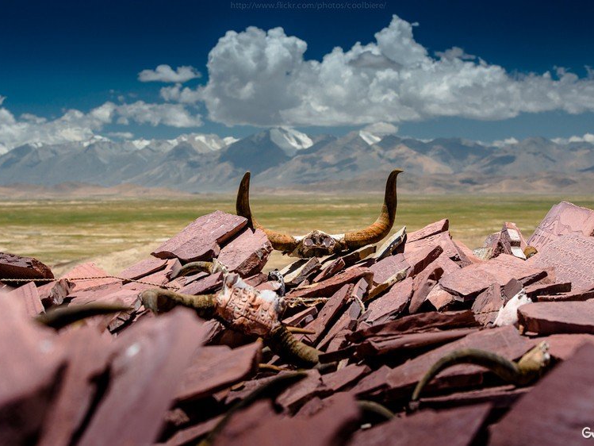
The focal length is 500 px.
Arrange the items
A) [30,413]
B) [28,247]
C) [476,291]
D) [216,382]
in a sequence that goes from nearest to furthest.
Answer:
[30,413], [216,382], [476,291], [28,247]

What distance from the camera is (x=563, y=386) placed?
7.86 ft

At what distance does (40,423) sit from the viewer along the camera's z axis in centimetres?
211

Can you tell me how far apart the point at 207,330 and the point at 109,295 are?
1743mm

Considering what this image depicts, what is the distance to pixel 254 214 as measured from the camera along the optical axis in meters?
72.8

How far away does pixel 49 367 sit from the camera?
218 cm

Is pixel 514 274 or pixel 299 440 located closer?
pixel 299 440

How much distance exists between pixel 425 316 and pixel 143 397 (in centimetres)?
255

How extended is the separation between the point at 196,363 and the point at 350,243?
3791mm

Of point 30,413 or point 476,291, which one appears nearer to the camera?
point 30,413

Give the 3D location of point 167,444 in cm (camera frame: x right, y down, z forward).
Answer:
(-71, 122, 280)

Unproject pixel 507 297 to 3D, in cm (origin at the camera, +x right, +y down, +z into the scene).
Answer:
(203, 72, 480)

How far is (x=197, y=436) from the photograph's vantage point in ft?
9.14

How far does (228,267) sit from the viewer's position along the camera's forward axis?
6.05 metres

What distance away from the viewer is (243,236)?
22.5 ft

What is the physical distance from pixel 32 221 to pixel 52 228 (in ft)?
37.5

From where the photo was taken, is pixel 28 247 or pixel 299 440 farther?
pixel 28 247

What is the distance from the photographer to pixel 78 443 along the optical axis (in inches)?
82.4

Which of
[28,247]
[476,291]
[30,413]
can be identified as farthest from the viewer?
[28,247]

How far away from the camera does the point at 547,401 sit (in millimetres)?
2350

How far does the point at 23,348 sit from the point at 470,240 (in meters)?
31.7

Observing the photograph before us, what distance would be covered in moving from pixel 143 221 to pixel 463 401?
59.3 metres

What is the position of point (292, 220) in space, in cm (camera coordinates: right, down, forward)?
(-57, -33, 6087)
